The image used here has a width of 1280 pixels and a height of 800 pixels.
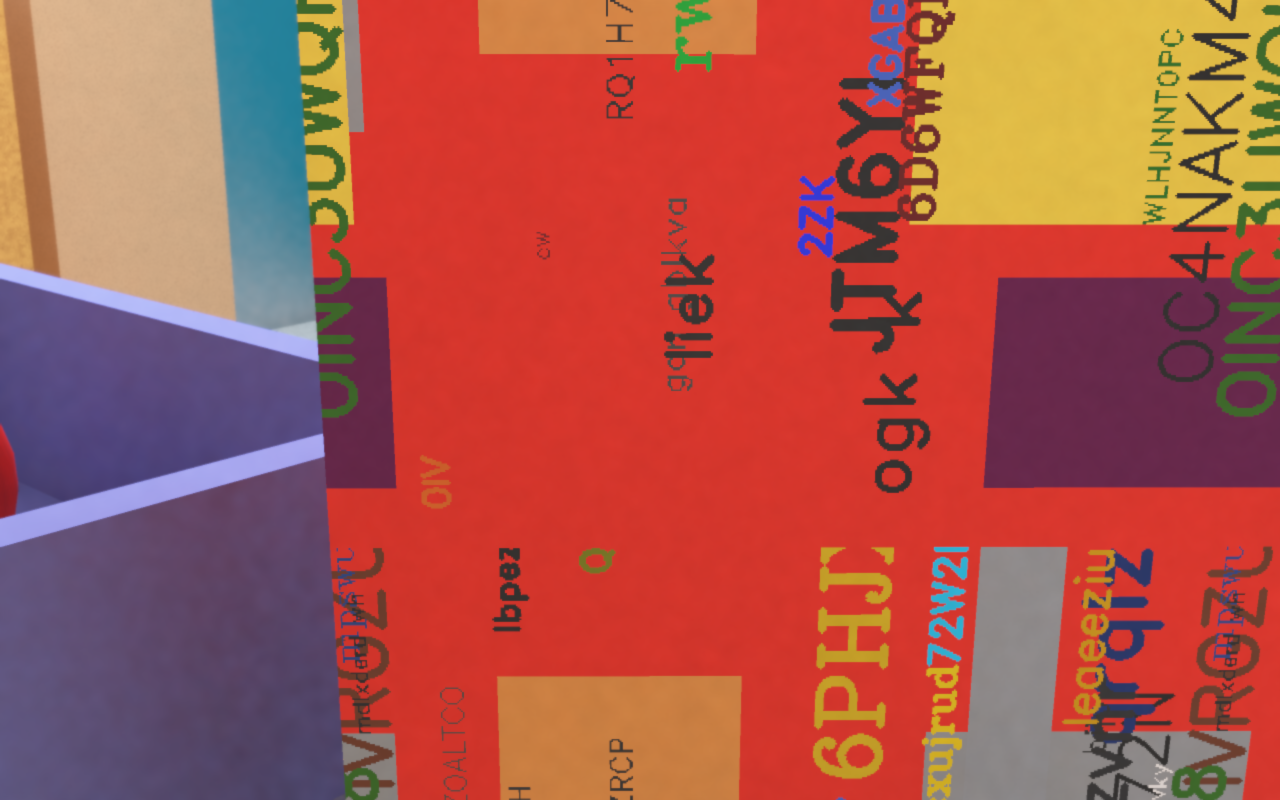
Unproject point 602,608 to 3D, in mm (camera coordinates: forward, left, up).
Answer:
(211, 6, -32)

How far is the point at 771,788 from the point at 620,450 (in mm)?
61

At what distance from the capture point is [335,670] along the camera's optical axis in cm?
28.8

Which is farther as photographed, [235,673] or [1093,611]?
[235,673]

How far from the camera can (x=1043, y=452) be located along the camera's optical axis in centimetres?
20.5

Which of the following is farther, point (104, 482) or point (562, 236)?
point (104, 482)

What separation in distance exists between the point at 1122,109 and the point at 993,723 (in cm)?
9.4

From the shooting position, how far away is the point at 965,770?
0.718 ft

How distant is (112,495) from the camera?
0.254m

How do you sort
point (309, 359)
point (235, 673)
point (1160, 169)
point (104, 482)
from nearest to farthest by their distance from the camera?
point (1160, 169)
point (235, 673)
point (309, 359)
point (104, 482)

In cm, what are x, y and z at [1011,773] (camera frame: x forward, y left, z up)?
(21.9, -5.8, -5.9)

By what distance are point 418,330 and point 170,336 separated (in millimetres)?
222

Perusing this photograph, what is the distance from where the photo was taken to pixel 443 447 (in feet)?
0.669

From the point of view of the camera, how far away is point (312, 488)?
27.5cm

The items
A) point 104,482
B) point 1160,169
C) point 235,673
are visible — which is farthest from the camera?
point 104,482

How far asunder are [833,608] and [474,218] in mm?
79

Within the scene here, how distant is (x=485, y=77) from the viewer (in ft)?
0.623

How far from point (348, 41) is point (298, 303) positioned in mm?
4277

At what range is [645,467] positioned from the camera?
0.205 meters

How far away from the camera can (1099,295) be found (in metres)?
0.199

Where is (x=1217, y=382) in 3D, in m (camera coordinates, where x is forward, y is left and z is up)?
(0.202, -0.084, 0.003)

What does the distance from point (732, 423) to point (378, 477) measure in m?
0.053
